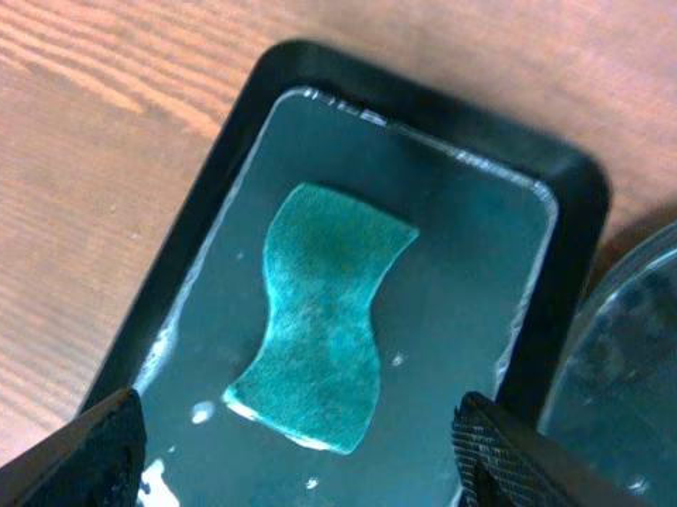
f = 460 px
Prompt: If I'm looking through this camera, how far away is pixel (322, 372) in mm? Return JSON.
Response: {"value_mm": 210}

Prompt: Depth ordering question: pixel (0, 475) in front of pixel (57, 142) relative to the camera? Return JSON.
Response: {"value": true}

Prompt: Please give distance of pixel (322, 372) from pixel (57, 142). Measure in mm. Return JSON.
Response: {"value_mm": 198}

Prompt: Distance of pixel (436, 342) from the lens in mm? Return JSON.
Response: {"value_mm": 243}

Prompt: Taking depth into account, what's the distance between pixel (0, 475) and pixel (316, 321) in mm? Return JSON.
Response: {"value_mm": 160}

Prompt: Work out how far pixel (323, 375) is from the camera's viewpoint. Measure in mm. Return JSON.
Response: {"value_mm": 210}

